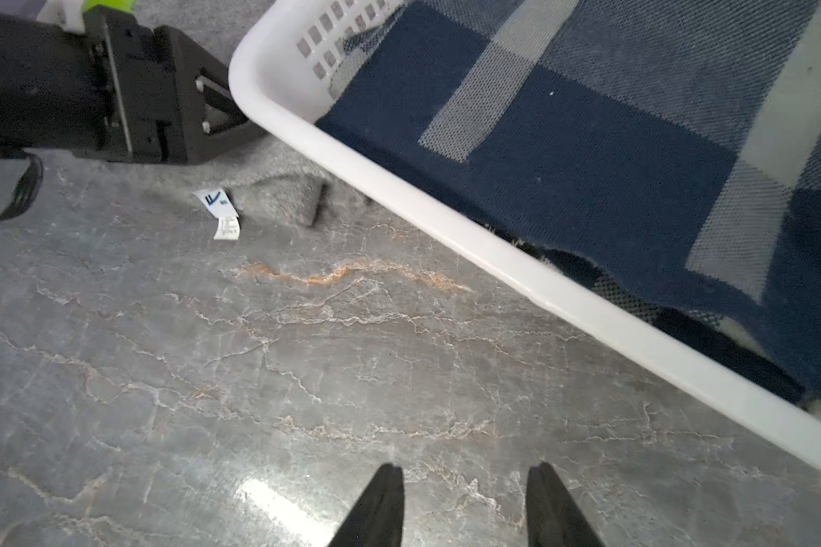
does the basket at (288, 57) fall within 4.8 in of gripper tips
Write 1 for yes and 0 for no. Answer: 0
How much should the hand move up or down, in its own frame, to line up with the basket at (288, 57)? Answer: up by 4.2 in
